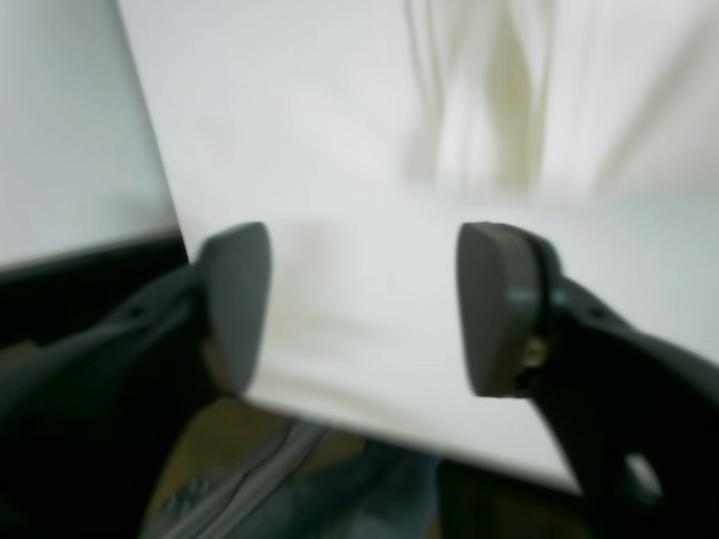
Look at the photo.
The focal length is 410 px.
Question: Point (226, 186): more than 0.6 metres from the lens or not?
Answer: No

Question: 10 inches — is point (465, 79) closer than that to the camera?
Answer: Yes

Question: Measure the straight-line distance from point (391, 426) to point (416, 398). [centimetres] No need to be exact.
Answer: 3 centimetres

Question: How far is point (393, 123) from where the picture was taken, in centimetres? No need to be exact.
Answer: 21 centimetres

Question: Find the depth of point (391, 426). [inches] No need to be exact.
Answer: 10 inches

